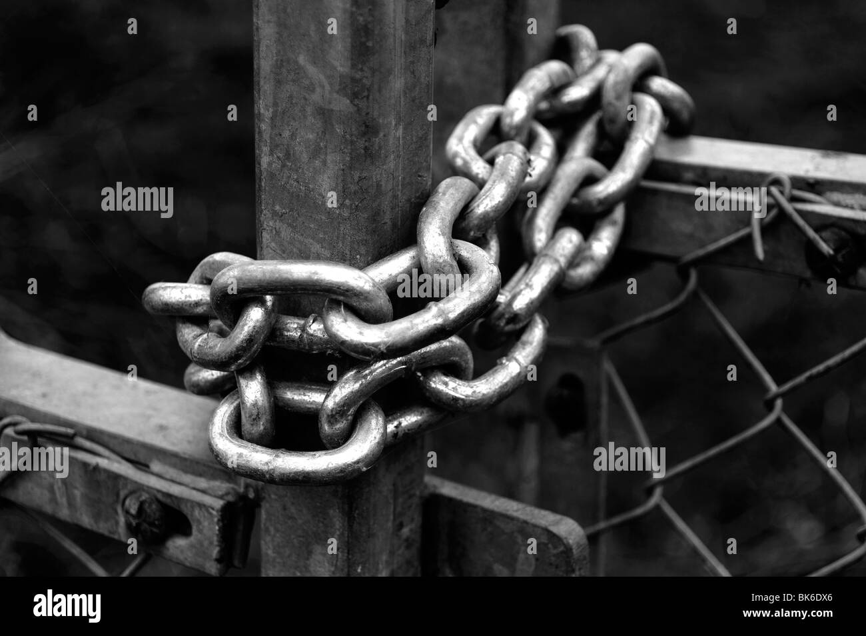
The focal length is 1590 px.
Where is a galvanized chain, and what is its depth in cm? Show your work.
Pixel: (441, 255)
Edges: (212, 441), (675, 86)
Size in the image = sqrt((675 - 212)**2 + (441 - 86)**2) = 583 px
True size ~ 20.0 cm
Depth = focal length * true size / size in the image = 1590 * 20.0 / 583 = 54.5 cm
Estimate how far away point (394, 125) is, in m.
0.537
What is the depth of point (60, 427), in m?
0.634
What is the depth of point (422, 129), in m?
0.553
